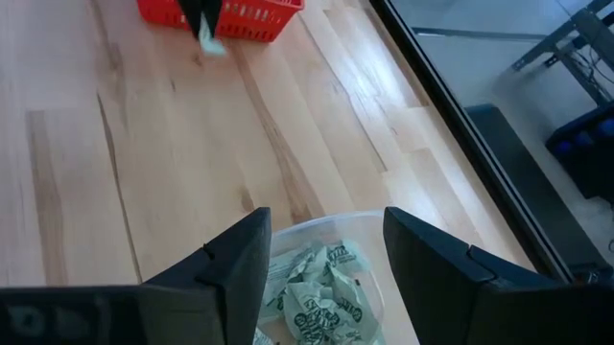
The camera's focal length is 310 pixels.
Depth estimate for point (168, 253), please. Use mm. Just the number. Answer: 204
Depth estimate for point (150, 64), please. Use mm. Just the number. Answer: 264
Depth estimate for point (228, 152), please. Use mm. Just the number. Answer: 255
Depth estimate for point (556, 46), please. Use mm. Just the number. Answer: 2386
